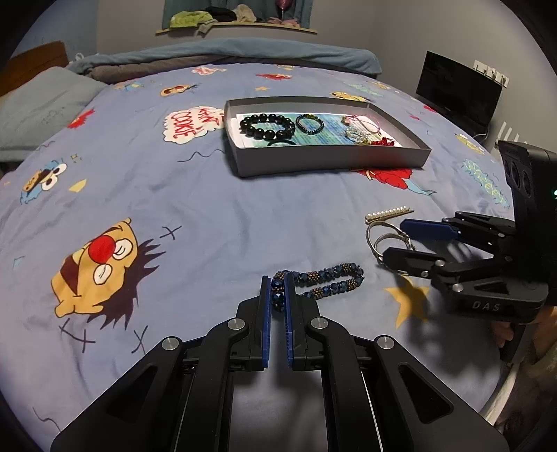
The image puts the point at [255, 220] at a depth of 7 inches.
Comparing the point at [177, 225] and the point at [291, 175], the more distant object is the point at [291, 175].
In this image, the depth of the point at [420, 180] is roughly 10 inches.
